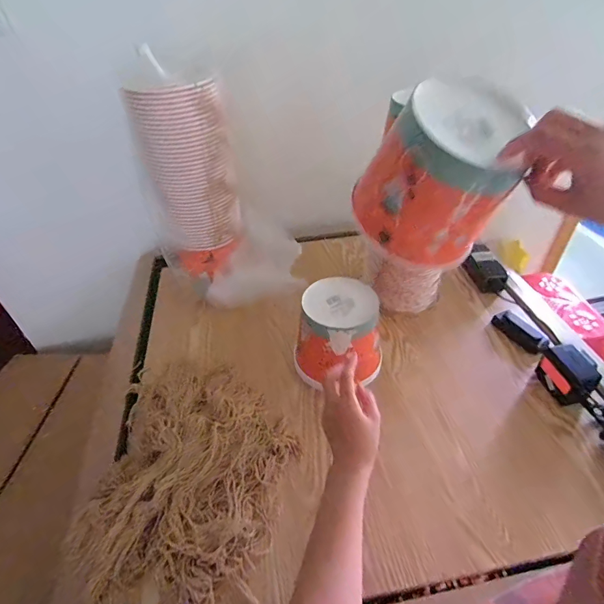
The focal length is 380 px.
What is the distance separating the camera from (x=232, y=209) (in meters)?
0.78

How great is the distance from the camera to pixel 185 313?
0.81 m

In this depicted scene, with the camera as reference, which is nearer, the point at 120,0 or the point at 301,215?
the point at 120,0

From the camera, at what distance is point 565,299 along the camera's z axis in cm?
111.7

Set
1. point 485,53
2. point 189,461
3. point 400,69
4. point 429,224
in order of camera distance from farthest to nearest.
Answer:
1. point 400,69
2. point 485,53
3. point 189,461
4. point 429,224

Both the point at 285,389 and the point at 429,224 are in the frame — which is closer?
the point at 429,224

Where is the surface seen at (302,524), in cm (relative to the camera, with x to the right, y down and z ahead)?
(0.1, 31.5, 54.0)

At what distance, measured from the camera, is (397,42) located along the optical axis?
2.250ft

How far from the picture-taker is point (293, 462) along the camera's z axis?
0.59 meters

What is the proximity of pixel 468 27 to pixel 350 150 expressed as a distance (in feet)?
1.00

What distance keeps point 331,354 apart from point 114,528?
37.8cm

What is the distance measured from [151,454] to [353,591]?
0.32 m

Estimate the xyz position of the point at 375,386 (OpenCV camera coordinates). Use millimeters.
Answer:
(131, 150, 678)

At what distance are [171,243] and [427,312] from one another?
58.0 cm

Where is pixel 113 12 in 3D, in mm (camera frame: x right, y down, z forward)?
(-358, -550, 725)

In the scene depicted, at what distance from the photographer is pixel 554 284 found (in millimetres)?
1158

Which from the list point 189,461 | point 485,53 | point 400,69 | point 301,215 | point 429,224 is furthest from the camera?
point 301,215

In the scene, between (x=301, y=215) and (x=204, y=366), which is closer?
(x=204, y=366)

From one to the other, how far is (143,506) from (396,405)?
0.42m

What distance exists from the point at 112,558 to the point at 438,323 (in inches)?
26.76

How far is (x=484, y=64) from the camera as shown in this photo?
24.68 inches

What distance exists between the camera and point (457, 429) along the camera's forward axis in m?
0.62

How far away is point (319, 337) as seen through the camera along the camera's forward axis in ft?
2.06
